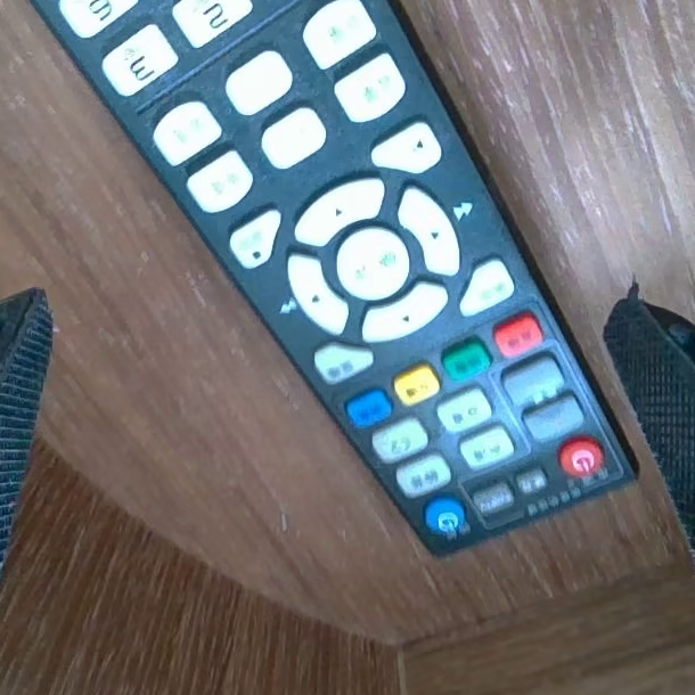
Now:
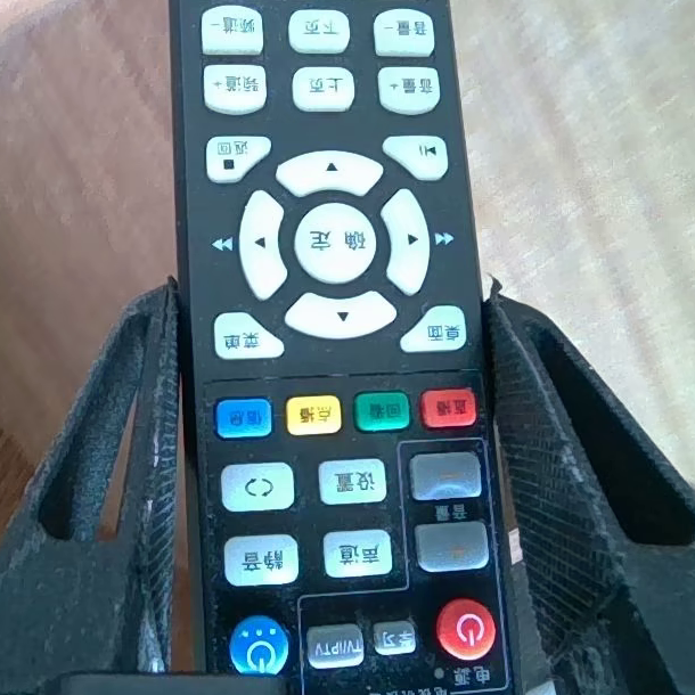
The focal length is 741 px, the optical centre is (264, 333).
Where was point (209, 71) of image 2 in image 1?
moved
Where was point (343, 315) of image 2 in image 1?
moved
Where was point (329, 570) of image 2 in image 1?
moved
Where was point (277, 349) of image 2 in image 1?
moved
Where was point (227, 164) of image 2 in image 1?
moved
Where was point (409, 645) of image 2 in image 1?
moved
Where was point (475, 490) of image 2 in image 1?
moved
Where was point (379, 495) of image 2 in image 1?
moved
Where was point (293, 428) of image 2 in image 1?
moved
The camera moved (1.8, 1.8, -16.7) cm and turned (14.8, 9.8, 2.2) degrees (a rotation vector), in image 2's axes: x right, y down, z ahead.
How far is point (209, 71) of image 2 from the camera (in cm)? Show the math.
In image 1: it moved, so can't triangulate
Depth ≈ 11.6 cm
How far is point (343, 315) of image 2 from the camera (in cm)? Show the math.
In image 1: it moved, so can't triangulate
Depth ≈ 11.3 cm
